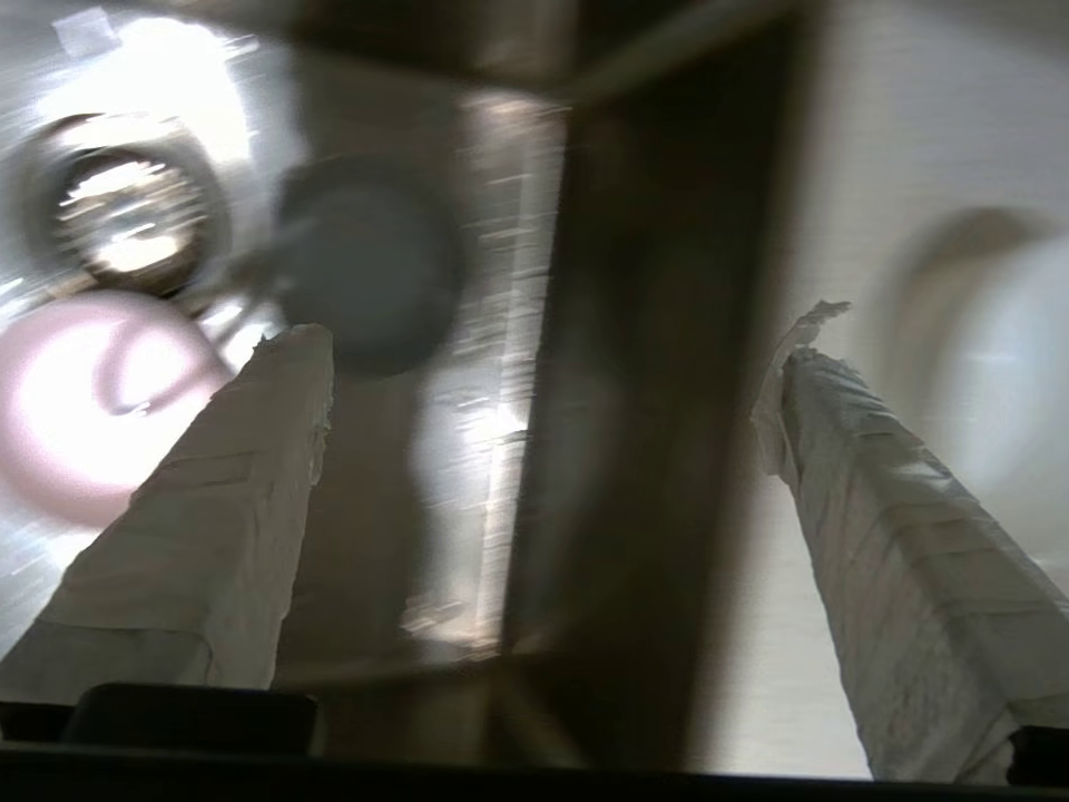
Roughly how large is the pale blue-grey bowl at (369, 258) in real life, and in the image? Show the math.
Real span ≈ 12.2 cm
Edges: (344, 369), (392, 159)
Span in the image = √((392 − 344)² + (369 − 159)²) = 215 px
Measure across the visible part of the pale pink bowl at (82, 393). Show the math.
Real span ≈ 12.3 cm
Edges: (8, 487), (157, 300)
Span in the image = √((157 − 8)² + (487 − 300)²) = 239 px
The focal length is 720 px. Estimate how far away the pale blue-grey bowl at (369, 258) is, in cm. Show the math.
Depth = focal length × real span ÷ span in the image = 720 × 12.2 ÷ 215 = 40.9 cm
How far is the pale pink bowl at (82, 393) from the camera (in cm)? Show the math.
Depth = focal length × real span ÷ span in the image = 720 × 12.3 ÷ 239 = 37.1 cm
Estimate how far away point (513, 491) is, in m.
0.461
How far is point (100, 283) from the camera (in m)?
0.370
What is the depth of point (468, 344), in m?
0.435
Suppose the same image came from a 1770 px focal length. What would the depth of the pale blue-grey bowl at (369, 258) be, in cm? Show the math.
Depth = focal length × real span ÷ span in the image = 1770 × 12.2 ÷ 215 = 100.4 cm
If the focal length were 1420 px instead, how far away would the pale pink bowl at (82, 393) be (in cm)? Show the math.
Depth = focal length × real span ÷ span in the image = 1420 × 12.3 ÷ 239 = 73.1 cm
